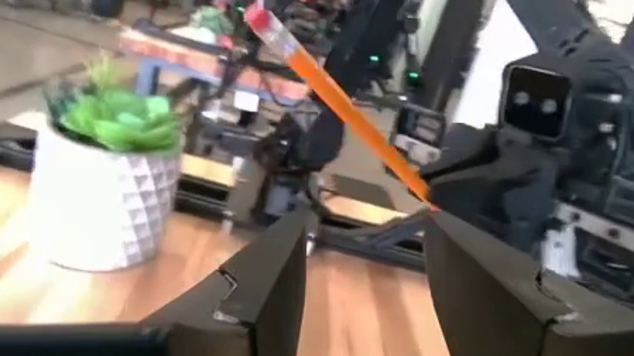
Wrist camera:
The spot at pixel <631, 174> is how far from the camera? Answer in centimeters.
roughly 27.0 cm
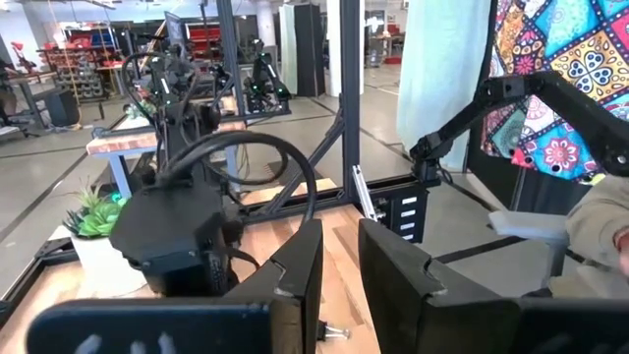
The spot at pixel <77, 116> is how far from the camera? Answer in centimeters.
roughly 512.9 cm
